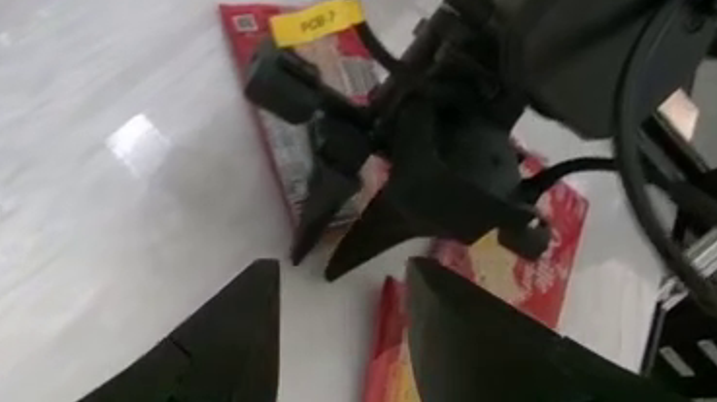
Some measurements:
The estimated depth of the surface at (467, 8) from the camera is 11.3 in.
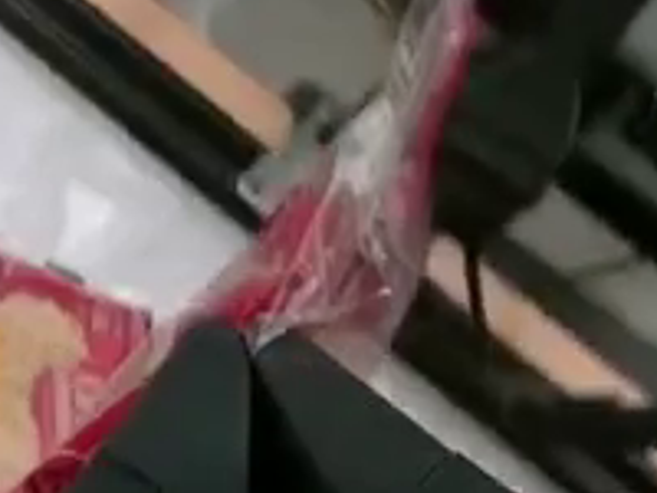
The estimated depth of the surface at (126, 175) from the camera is 23.8 in.
